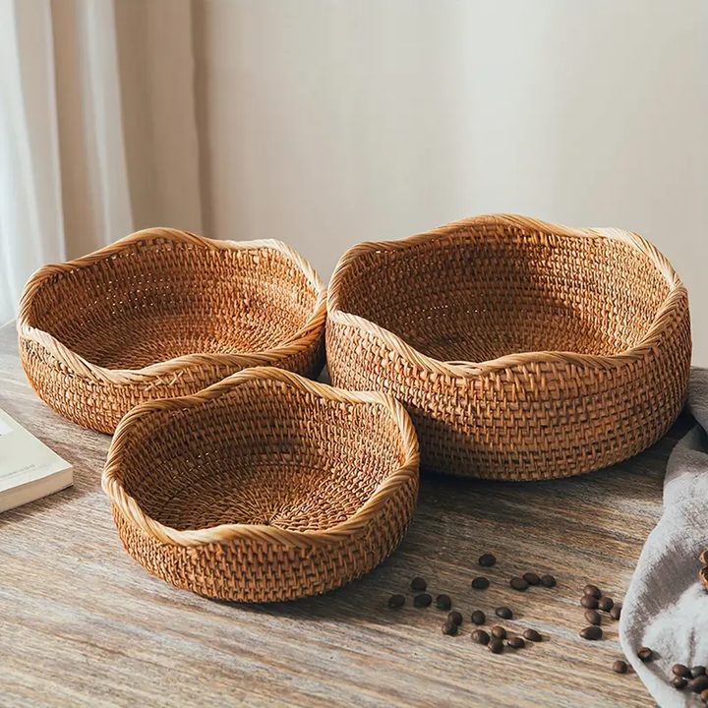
**Of point x=619, y=432 and point x=10, y=376, which has the smaller depth?**
Point x=619, y=432

**Depth difference? point x=186, y=280 vs. point x=525, y=415.**
25.2 cm

**What's the as-the-crow-flies distance from point x=619, y=432 to the basket rim at x=507, y=358?**
10.4 cm

